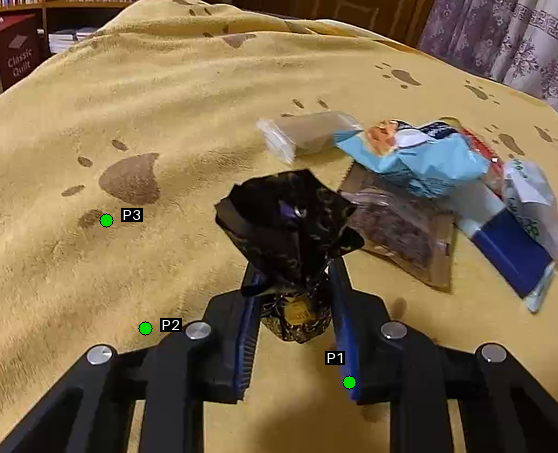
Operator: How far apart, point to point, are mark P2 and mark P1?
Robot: 9.5 centimetres
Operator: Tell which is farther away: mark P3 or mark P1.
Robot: Mark P3
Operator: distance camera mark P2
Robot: 13.0 centimetres
